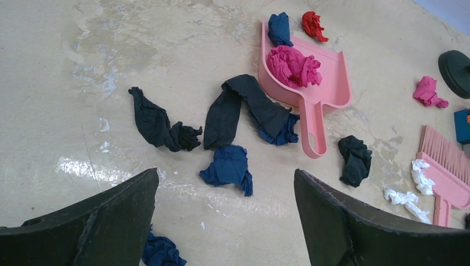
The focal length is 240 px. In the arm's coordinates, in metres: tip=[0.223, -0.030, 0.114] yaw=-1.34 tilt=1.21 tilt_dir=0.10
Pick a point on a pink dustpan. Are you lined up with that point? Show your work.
Pink dustpan: pixel (320, 102)
Where the gripper would land if lowered straight down: (194, 192)
Offset right in the picture ≈ 0.142 m
Offset up in the picture ≈ 0.109 m
Picture right, in the arm's axes = (cos(yaw), sin(yaw)) = (cos(-1.34), sin(-1.34)) = (0.229, -0.973)
Picture up, in the arm's axes = (-sin(yaw), cos(yaw)) = (0.973, 0.229)
Move = offset right * picture right + offset up * picture up = 0.142 * (0.229, -0.973) + 0.109 * (0.973, 0.229) = (0.139, -0.113) m
New position = tip + move = (0.223, -0.030) + (0.139, -0.113) = (0.362, -0.143) m
Distance to move = sqrt(0.139^2 + (-0.113)^2) = 0.179 m
Lined up (within 0.02 m)? 0.179 >= 0.02, so no
